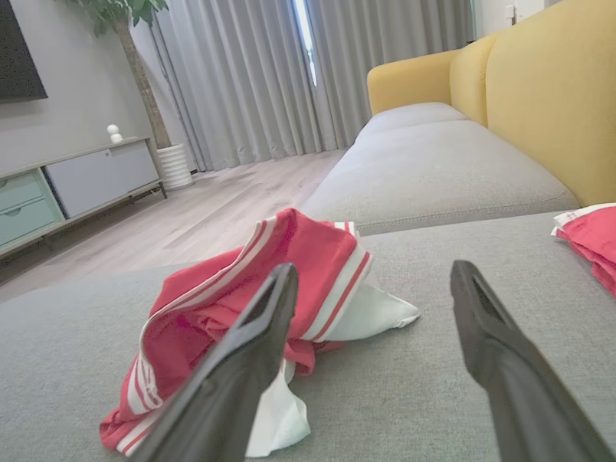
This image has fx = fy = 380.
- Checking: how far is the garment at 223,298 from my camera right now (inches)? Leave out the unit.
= 10.2
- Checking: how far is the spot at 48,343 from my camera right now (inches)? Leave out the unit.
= 17.0
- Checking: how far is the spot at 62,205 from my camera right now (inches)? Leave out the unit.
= 94.5
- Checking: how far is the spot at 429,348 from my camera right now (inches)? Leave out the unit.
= 10.3
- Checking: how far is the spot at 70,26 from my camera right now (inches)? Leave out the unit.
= 120.9
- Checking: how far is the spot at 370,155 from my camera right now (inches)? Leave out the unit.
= 44.3
